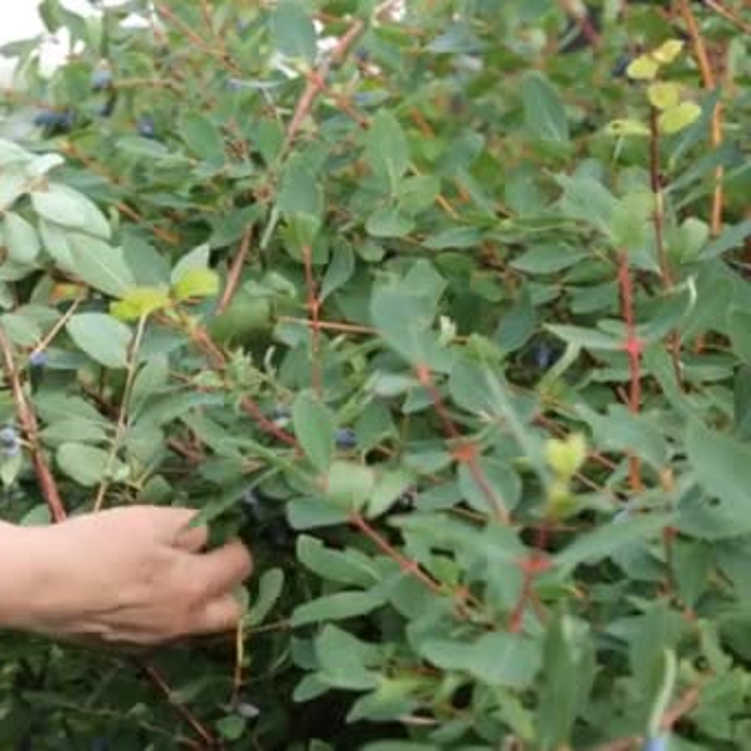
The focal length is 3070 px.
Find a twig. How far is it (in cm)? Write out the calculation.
Location: (631, 352)
Edges: (624, 251), (637, 492)
Apparent span = sqrt((637 - 624)^2 + (492 - 251)^2) = 241 px
Physical span ≈ 11.8 cm
Depth = focal length * physical span / apparent span = 3070 * 11.8 / 241 = 150.3 cm
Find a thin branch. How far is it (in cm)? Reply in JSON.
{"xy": [25, 413], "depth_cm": 172.7}
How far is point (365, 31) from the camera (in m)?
1.897
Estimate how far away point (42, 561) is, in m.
1.617
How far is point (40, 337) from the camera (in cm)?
175.7
